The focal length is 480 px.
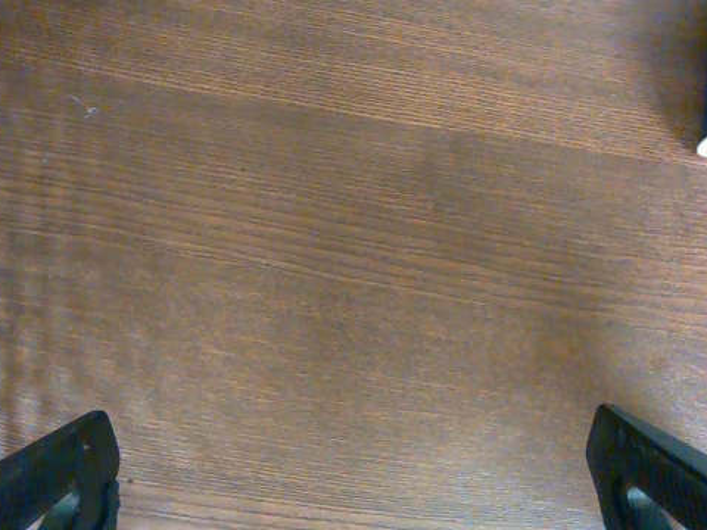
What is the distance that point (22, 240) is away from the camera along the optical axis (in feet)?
0.979

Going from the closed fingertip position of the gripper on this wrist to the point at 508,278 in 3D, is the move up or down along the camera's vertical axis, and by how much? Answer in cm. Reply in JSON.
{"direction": "up", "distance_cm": 2.5}

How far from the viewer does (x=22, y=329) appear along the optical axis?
296 millimetres

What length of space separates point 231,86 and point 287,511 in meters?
0.265

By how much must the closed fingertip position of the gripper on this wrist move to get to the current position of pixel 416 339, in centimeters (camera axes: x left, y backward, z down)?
(-3.9, -19.7, 1.2)

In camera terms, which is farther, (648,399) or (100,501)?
(648,399)

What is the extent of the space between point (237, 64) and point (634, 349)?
30.3cm

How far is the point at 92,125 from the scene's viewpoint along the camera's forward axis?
0.987 ft

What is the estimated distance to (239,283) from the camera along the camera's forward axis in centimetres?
29.5

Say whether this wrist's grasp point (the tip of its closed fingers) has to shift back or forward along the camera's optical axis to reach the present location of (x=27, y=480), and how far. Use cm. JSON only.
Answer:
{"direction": "back", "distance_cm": 2.5}

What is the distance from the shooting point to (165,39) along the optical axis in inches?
11.92

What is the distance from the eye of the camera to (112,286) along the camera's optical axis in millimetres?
296

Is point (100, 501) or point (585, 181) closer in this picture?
point (100, 501)

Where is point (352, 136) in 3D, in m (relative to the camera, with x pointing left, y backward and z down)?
(0.000, -0.298, -0.080)

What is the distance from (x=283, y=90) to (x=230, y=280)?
123mm

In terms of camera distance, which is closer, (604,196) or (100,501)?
(100,501)

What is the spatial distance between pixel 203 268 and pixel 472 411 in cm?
18.6

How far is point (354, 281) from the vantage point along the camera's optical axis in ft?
0.965

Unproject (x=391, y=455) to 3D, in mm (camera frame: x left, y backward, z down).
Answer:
(-23, -290, 116)

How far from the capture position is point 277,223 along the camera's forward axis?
297 mm

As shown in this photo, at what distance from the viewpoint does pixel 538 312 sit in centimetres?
29.2

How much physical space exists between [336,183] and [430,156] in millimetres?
61

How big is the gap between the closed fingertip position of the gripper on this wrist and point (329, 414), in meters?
0.205

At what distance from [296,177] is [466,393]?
0.553 ft

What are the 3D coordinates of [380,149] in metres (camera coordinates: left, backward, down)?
(-0.017, -0.297, -0.072)
